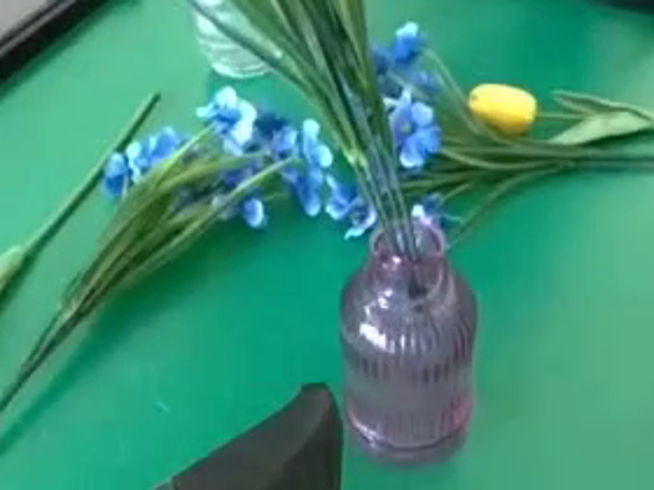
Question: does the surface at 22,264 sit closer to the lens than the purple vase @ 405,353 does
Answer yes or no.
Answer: no

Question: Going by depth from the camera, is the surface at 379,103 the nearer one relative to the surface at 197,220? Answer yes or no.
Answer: yes

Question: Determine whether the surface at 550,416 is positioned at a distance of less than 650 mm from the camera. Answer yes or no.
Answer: yes

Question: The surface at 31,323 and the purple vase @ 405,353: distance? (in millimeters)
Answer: 238 mm

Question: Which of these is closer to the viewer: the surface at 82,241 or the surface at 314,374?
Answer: the surface at 314,374

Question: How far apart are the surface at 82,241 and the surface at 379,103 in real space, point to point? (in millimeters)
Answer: 282 mm

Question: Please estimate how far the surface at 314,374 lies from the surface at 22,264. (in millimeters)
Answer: 194 mm

